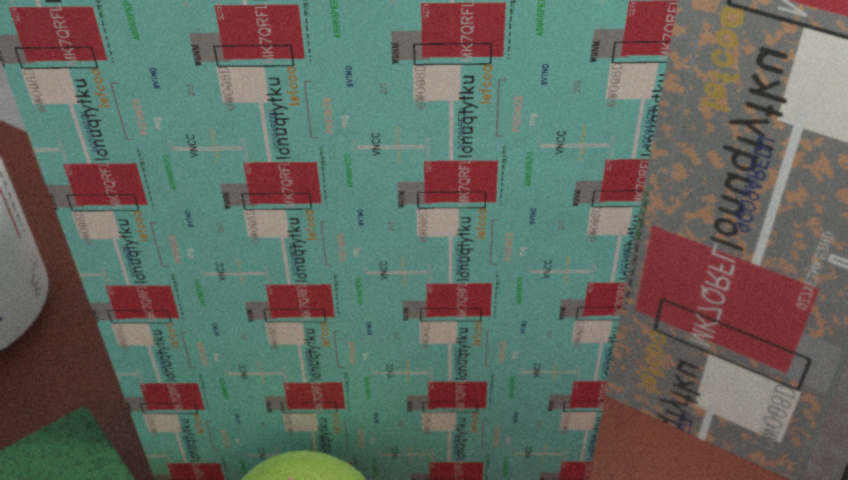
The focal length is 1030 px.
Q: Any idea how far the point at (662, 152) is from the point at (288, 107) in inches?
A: The direct distance between the point at (662, 152) and the point at (288, 107) works out to 12.4 inches.
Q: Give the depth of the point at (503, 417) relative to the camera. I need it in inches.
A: The photo places the point at (503, 417) at a depth of 15.9 inches.
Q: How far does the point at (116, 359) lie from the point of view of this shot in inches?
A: The z-distance from the camera to the point at (116, 359) is 14.9 inches.
